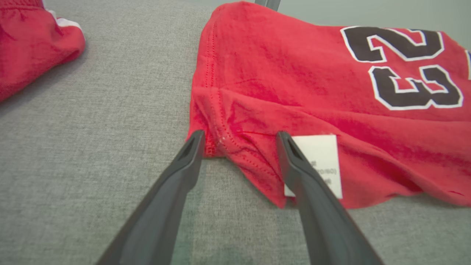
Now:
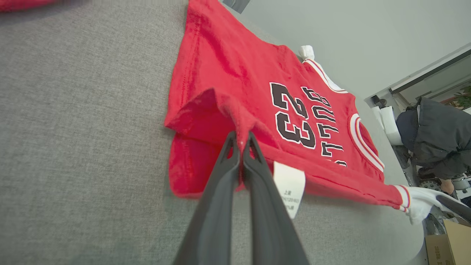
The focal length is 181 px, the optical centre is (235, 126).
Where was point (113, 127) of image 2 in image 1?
[94, 230]
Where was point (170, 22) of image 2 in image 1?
[176, 54]
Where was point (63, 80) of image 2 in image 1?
[39, 172]
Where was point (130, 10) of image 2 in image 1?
[128, 57]
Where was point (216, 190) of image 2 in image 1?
on the gripper
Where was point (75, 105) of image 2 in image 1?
[49, 206]
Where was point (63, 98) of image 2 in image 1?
[37, 198]
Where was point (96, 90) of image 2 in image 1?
[76, 176]
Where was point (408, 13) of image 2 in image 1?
out of view
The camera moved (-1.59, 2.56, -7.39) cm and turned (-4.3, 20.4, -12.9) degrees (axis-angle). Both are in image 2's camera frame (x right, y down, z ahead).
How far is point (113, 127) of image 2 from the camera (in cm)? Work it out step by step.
Same point in image 1: (94, 230)
Lens distortion: too large to triangulate
Depth by eye ~ 13.2 cm
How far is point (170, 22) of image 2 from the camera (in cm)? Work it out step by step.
Same point in image 1: (176, 54)
Lens distortion: small
Corrected for the turn = (176, 54) rotated by (4.3, -20.4, 12.9) degrees = (113, -1)
Disparity in x = 113 - 170 = -57 px
Pixels from centre = 113 - 235 = -122 px
Depth = (focal length * move right - pixels from centre * move ahead) / disparity = (181 * (-1.59) - (-122) * (-7.39)) / (-57) = (-287.79 - 901.58) / (-57) = -1189.37 / (-57) = 20.9 cm
